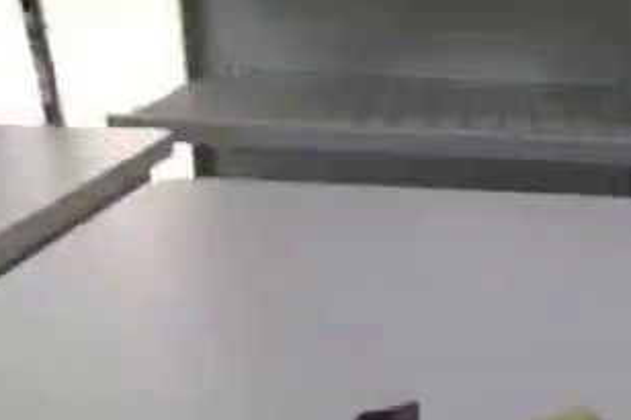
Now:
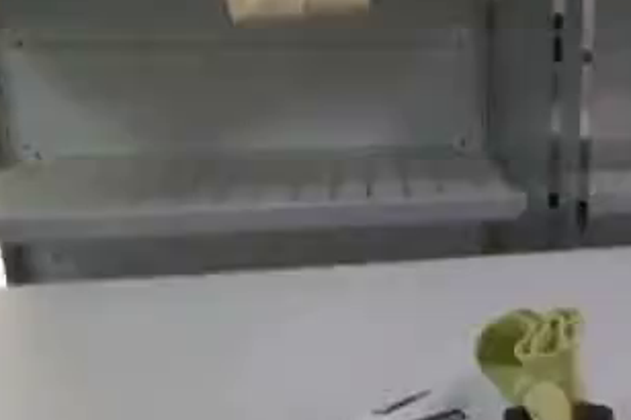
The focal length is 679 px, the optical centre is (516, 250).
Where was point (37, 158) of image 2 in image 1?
[229, 70]
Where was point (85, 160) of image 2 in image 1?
[270, 75]
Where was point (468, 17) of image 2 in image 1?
out of view
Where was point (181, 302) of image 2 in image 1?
[409, 210]
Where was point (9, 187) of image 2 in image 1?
[207, 95]
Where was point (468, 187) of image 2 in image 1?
out of view
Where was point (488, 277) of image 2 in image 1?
out of view
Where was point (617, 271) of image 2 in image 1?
out of view
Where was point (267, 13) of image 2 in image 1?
out of view
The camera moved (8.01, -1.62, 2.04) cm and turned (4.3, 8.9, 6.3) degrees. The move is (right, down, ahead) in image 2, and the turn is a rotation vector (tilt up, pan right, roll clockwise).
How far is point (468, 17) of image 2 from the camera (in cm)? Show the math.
Same point in image 1: out of view, so can't triangulate
Depth by eye ≈ 133.9 cm
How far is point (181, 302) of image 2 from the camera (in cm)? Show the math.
Same point in image 1: (409, 210)
Lens distortion: small
With the camera's turn undone = (409, 210) rotated by (-4.3, -8.9, -6.3) degrees = (297, 279)
Disparity in x = 297 - 181 = 116 px
Pixels from centre = 297 - 516 = -219 px
Depth = (focal length * move right - pixels from centre * move ahead) / disparity = (679 * 8.01 - (-219) * 2.04) / 116 = (5438.79 - (-446.76)) / 116 = 5885.55 / 116 = 50.7 cm
